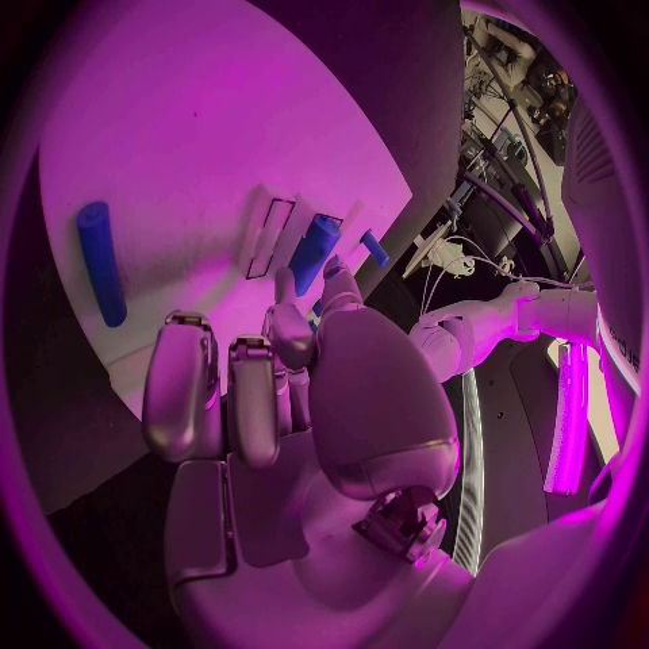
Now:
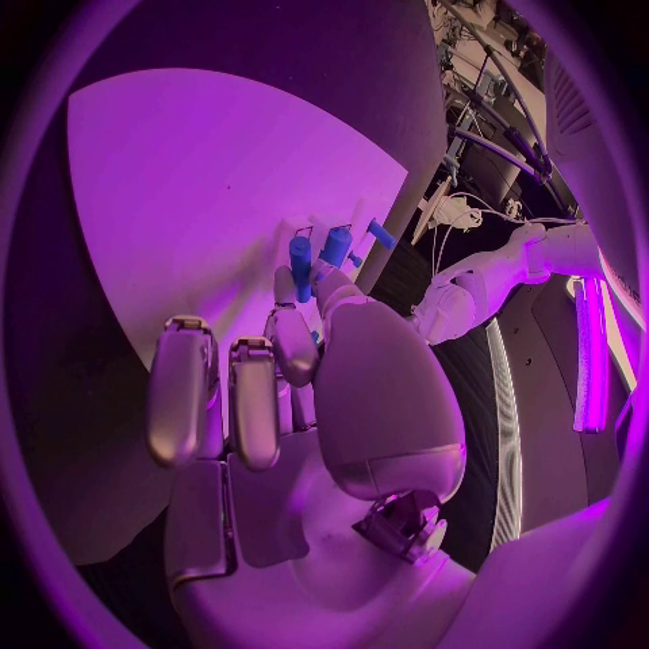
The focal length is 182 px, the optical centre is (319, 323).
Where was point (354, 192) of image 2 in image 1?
[353, 190]
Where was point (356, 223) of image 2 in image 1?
[349, 226]
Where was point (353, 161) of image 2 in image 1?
[357, 152]
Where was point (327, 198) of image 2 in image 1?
[321, 181]
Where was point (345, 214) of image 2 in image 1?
[338, 207]
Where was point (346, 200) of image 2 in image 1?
[342, 195]
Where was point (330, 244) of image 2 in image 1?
[314, 232]
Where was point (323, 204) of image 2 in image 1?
[315, 187]
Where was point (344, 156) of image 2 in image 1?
[347, 140]
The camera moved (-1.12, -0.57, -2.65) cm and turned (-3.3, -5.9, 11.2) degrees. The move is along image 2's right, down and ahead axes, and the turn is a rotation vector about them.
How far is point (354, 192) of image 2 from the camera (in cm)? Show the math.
Same point in image 1: (353, 190)
Lens distortion: too large to triangulate
Depth by eye ≈ 17.2 cm
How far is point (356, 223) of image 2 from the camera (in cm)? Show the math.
Same point in image 1: (349, 226)
Lens distortion: too large to triangulate
Depth by eye ≈ 21.3 cm
